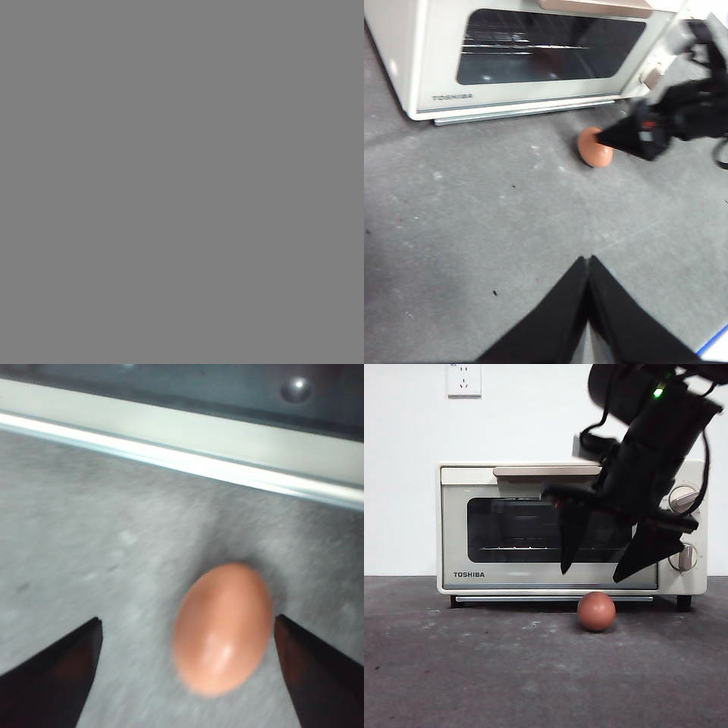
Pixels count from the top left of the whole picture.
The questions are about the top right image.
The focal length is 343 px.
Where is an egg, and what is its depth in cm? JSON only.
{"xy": [593, 149], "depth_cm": 44.7}
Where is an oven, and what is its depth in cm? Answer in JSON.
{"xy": [431, 61], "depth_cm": 30.5}
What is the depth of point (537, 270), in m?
0.35
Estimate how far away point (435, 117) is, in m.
0.37
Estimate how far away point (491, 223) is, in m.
0.36
